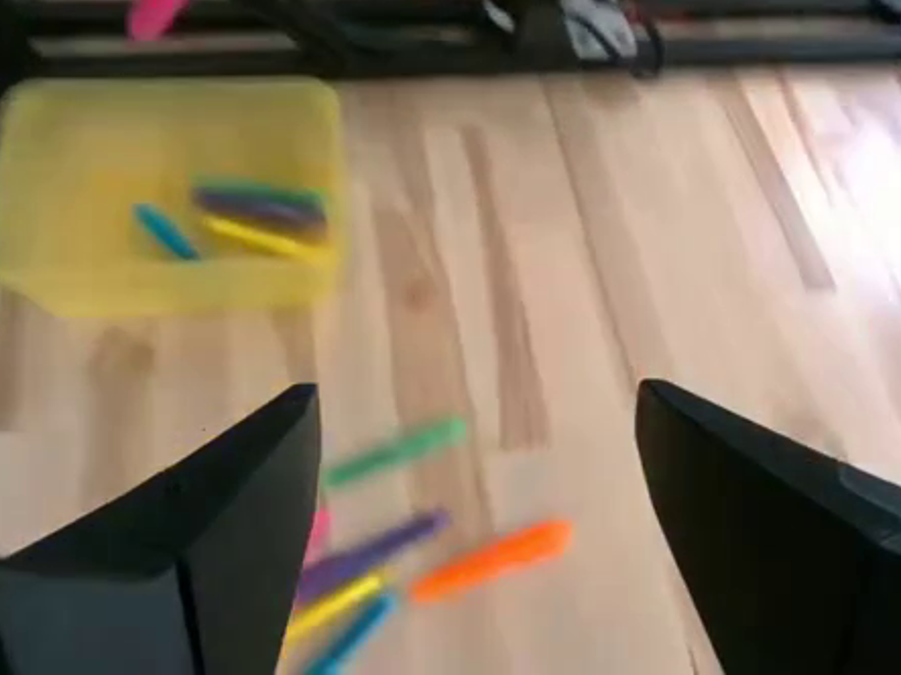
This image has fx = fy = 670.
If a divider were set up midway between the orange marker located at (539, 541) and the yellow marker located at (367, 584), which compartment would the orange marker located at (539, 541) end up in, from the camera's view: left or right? right
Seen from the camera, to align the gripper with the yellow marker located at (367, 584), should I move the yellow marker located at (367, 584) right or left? right
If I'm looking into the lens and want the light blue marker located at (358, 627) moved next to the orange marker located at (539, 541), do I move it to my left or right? left
